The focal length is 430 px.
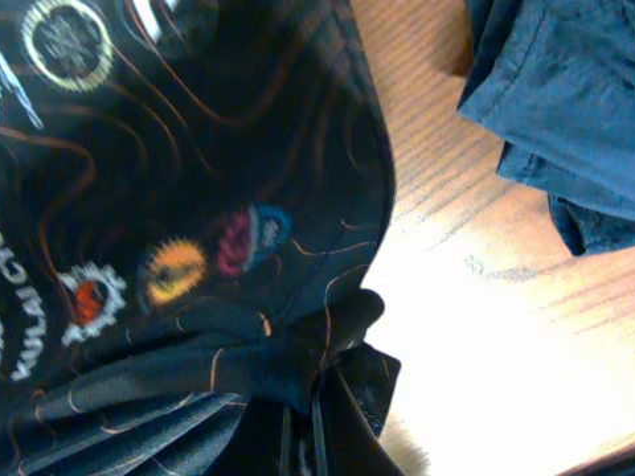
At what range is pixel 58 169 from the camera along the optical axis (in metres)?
0.21

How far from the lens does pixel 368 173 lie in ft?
0.74

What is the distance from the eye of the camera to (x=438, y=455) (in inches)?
12.15

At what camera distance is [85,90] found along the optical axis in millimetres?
199

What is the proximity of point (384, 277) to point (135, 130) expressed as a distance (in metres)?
0.16

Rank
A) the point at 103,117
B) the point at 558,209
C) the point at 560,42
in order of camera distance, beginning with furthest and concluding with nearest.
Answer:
the point at 558,209 → the point at 103,117 → the point at 560,42

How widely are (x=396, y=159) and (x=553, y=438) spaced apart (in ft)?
0.76

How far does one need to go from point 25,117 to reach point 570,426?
38.1cm

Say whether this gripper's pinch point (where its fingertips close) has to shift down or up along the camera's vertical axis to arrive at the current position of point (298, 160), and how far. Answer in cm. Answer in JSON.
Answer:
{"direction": "up", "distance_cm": 7.4}

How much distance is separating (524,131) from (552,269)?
10.2 centimetres

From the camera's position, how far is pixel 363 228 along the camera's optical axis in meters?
0.23

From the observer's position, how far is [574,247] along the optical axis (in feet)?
0.76

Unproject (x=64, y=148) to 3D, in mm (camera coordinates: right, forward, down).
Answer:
(-126, 207, -44)

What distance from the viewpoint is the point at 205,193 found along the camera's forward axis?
0.22 m

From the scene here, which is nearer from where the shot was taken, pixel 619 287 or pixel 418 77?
pixel 418 77

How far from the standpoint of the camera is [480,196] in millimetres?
234

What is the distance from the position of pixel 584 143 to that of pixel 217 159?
16.6 centimetres

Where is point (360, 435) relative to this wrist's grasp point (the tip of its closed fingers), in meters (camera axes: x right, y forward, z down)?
(0.010, -0.033, -0.006)

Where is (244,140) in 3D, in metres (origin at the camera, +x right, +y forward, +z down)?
(-0.037, 0.212, -0.048)

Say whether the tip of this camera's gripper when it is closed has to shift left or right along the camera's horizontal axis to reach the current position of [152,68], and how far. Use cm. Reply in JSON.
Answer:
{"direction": "left", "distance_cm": 7.3}

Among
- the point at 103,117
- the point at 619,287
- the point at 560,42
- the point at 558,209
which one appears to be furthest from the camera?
the point at 619,287

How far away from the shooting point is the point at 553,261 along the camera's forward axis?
9.87 inches

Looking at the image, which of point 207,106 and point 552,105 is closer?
point 552,105

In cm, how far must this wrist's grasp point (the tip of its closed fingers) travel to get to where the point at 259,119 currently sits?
14.9

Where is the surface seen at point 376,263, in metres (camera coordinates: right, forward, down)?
(0.033, 0.248, 0.015)

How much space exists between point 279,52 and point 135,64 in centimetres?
6.8

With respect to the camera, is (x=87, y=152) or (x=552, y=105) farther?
(x=87, y=152)
